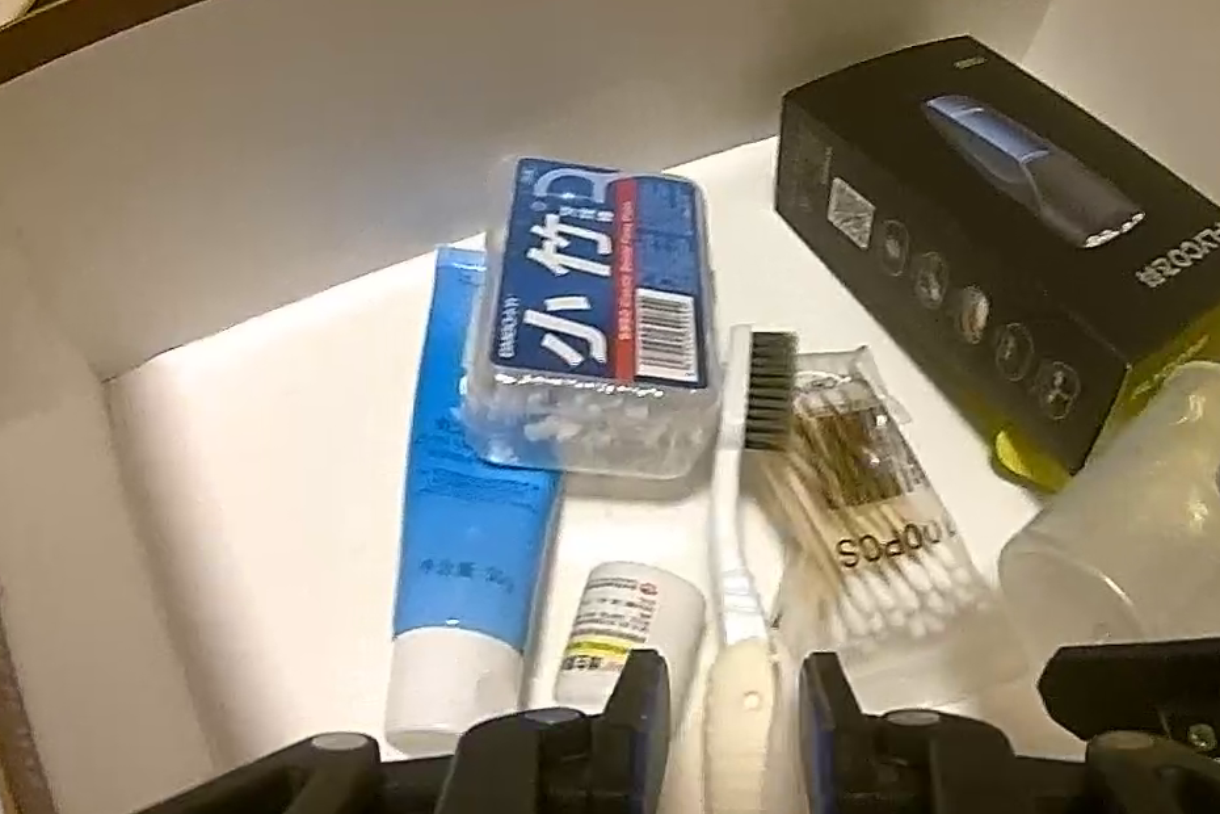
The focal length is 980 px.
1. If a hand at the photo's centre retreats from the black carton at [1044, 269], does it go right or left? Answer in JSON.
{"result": "left"}
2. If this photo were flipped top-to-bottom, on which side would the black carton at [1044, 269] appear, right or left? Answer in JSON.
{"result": "right"}
